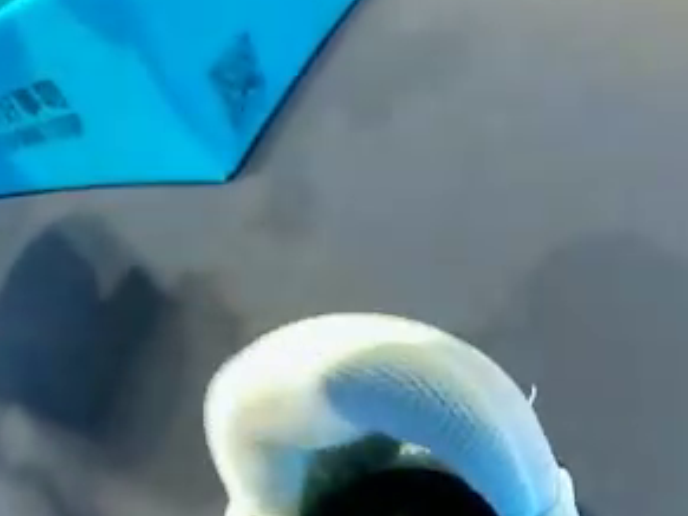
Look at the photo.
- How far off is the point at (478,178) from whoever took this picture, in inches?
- around 9.0 in
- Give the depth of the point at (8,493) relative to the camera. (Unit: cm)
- around 19.2 cm
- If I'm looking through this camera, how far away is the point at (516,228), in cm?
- around 20.6 cm
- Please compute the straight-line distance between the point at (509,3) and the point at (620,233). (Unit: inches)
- around 9.1 in
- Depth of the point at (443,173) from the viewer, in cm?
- around 23.3 cm
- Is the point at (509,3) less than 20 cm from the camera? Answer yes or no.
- no
